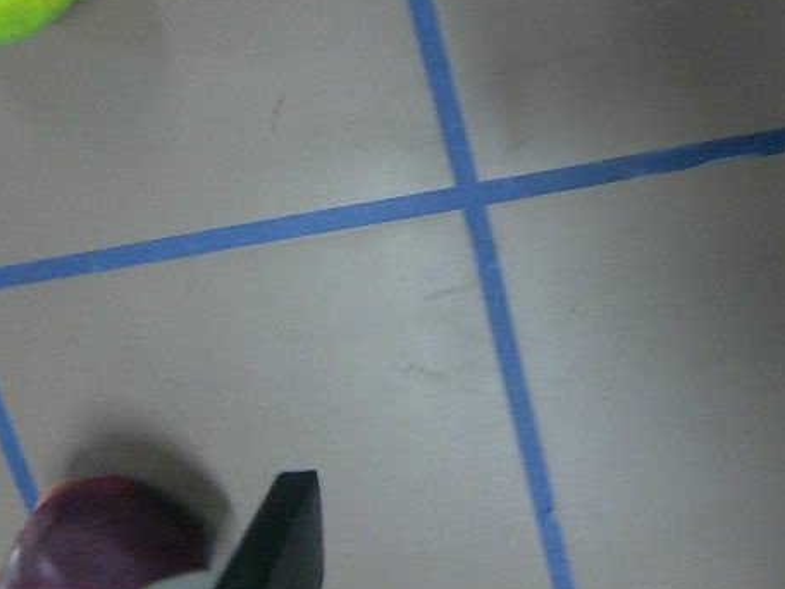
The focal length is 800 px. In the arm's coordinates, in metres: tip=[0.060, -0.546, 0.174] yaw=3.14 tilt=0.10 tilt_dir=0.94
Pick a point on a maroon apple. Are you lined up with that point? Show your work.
Maroon apple: pixel (98, 548)
Where the gripper would land: (553, 255)
Gap right in the image: about -0.186 m
Gap up in the image: about -0.110 m
Image right, in the arm's axes = (cos(yaw), sin(yaw)) = (cos(3.14), sin(3.14)) = (-1.000, 0.002)
Image up, in the arm's axes = (-sin(yaw), cos(yaw)) = (-0.002, -1.000)
Move = gap right * image right + gap up * image up = -0.186 * (-1.000, 0.002) + (-0.110) * (-0.002, -1.000) = (0.186, 0.110) m
Target = tip + move = (0.060, -0.546) + (0.186, 0.110) = (0.246, -0.436) m
Length of the move = sqrt(0.186^2 + 0.110^2) = 0.216 m
Lined up (within 0.02 m)? 0.216 >= 0.02, so no
